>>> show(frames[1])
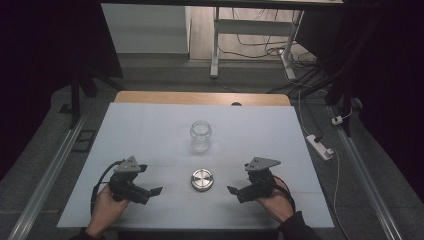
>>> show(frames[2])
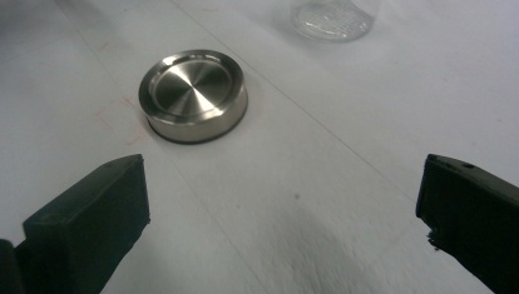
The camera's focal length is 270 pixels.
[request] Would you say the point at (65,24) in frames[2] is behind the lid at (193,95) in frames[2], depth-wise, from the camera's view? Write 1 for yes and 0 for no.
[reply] 1
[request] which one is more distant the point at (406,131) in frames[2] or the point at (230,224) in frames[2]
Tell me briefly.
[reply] Probably the point at (406,131) in frames[2].
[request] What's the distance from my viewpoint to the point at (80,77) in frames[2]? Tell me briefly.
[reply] That's 22.0 cm.
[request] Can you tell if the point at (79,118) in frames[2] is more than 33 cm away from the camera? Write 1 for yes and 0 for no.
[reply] 0
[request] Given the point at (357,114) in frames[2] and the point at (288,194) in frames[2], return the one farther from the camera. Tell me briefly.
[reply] I think the point at (357,114) in frames[2].
